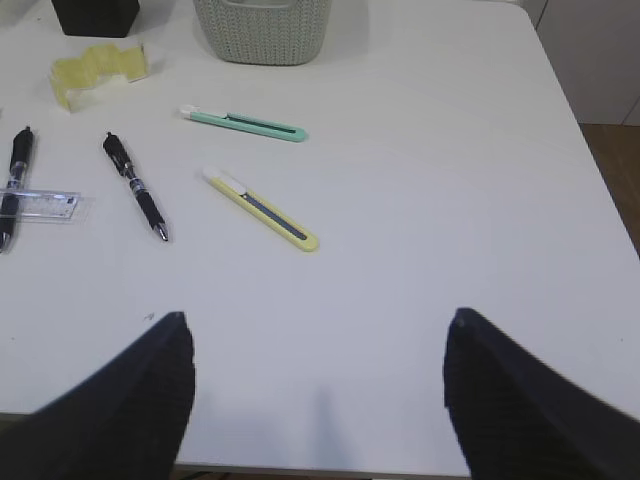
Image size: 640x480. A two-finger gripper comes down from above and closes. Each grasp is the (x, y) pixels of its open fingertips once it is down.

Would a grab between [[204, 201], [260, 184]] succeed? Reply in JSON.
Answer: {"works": true}

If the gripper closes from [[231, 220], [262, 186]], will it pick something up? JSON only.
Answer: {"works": true}

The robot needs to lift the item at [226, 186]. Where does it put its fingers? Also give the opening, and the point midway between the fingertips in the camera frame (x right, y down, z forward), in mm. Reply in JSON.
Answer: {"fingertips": [[242, 222], [273, 196]], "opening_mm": 38, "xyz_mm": [-55, -10, 425]}

